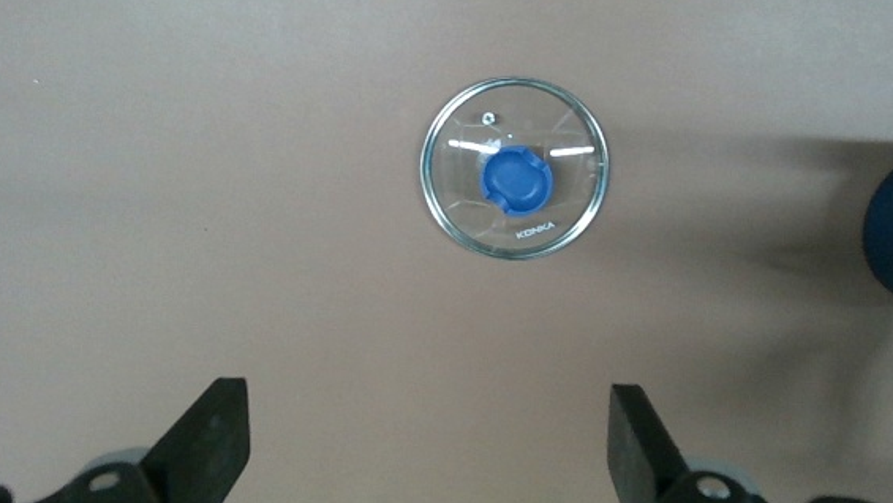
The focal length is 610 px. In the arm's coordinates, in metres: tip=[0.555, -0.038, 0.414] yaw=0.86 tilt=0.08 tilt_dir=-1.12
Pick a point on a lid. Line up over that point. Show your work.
Lid: pixel (514, 166)
Going straight down, the gripper lands at: (472, 180)
Gap right in the picture ≈ 0.038 m
Gap up in the picture ≈ 0.019 m
Picture right, in the arm's axes = (cos(yaw), sin(yaw)) = (cos(0.86), sin(0.86)) = (0.652, 0.758)
Picture up, in the arm's axes = (-sin(yaw), cos(yaw)) = (-0.758, 0.652)
Move = gap right · picture right + gap up · picture up = 0.038 · (0.652, 0.758) + 0.019 · (-0.758, 0.652) = (0.010, 0.041) m
Target = tip + move = (0.555, -0.038) + (0.010, 0.041) = (0.565, 0.003) m
Length of the move = √(0.010² + 0.041²) = 0.042 m
Lined up before the move (within 0.02 m)? 0.042 ≥ 0.02, so no
